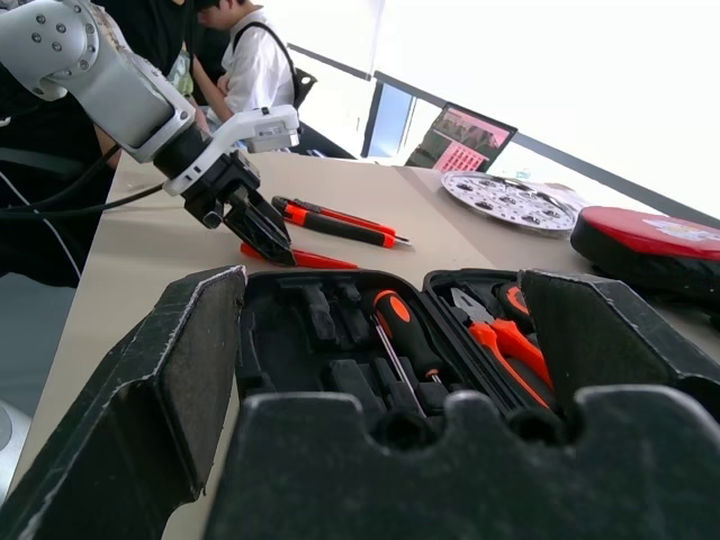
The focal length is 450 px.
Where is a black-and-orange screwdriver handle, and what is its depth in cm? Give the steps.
Location: (401, 325)
Edge pixels: (392, 344), (421, 326)
Size in pixels = sqrt((421 - 392)^2 + (344 - 326)^2) = 34 px
True size ≈ 2.4 cm
Distance = focal length * true size / size in pixels = 450 * 2.4 / 34 = 31.8 cm
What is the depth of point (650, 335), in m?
0.06
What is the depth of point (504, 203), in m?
0.67
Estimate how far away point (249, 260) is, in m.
0.38
